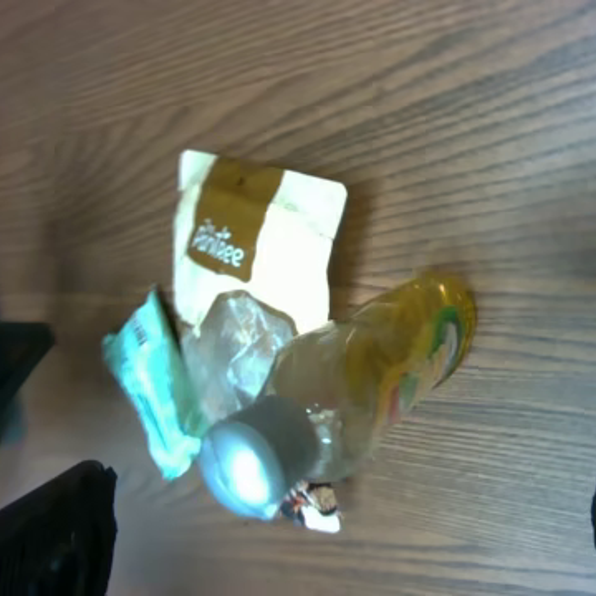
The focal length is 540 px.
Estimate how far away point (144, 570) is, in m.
0.50
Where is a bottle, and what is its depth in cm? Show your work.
Location: (360, 370)
Edges: (291, 341), (383, 433)
Size in pixels = √((383 - 291)² + (433 - 341)²) = 130 px
Actual size ≈ 4.8 cm
Depth = focal length · actual size / size in pixels = 540 · 4.8 / 130 = 19.9 cm
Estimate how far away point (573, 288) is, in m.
0.26
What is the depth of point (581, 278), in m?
0.26
